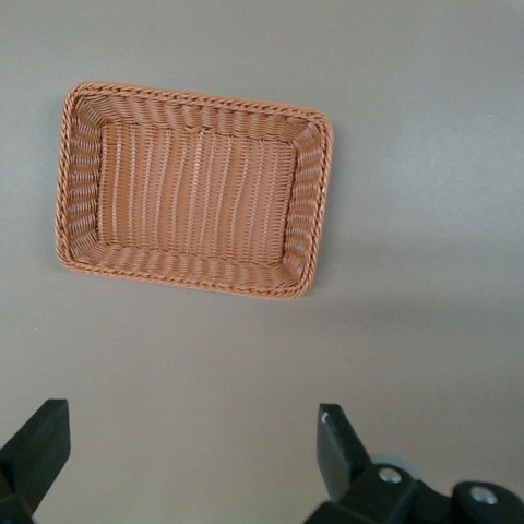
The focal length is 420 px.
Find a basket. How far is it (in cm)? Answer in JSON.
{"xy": [189, 190], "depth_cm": 60.4}
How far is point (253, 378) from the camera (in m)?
0.645
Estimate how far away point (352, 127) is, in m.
0.588
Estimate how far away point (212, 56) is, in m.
0.579
